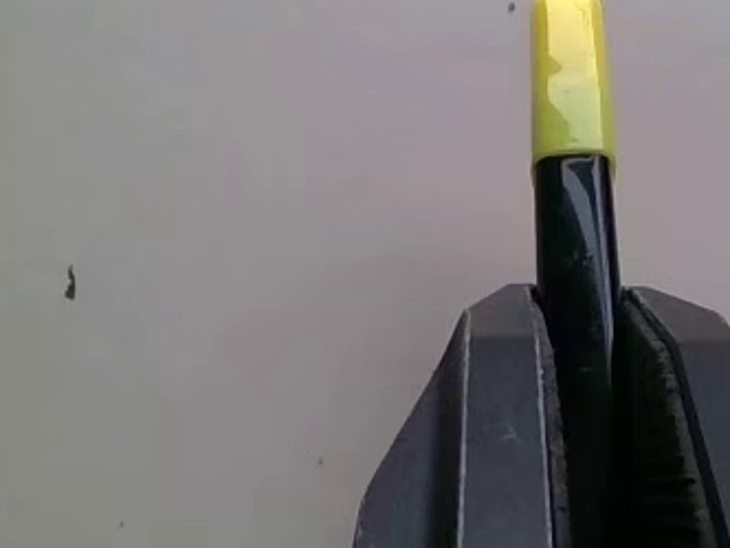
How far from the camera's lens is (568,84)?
0.10 metres

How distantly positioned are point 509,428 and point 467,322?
20 mm

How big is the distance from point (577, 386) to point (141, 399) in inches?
2.55

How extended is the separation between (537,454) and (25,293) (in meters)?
0.09

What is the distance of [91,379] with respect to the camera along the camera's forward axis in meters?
0.12

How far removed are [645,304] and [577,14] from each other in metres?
0.04

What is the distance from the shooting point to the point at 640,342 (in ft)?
0.26

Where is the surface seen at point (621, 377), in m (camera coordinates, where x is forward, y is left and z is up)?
(0.081, -0.024, -0.010)

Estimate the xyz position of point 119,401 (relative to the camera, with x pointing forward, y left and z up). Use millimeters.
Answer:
(122, 33, -17)

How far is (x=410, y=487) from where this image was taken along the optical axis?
0.216 ft

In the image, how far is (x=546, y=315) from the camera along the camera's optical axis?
87 millimetres

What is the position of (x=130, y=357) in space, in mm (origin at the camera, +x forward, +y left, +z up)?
(125, 32, -12)

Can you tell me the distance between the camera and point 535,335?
0.08m

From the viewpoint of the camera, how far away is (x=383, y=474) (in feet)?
0.23

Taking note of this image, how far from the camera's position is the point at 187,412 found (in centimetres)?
11.9

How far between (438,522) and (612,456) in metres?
0.02

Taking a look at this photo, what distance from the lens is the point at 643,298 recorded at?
0.282ft

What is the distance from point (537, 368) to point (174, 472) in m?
0.06
